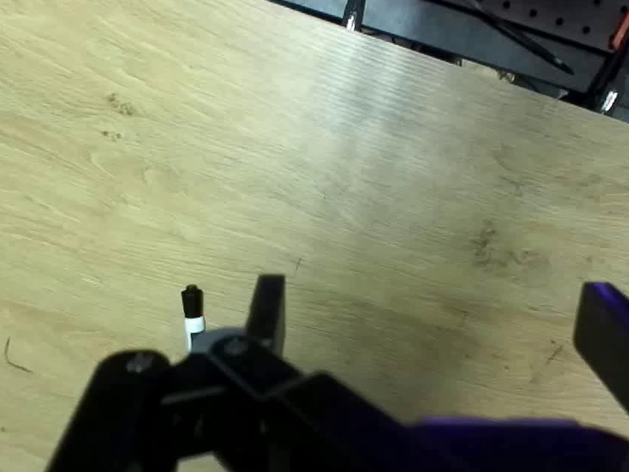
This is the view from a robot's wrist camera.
In this image, the depth of the point at (454, 85) is roughly forty-five centimetres.
The distance from the camera to the point at (301, 204) is forty-eight centimetres.
The distance from the camera to the table at (283, 165) is forty-seven centimetres.
The point at (602, 236) lies at roughly forty-six centimetres from the camera.
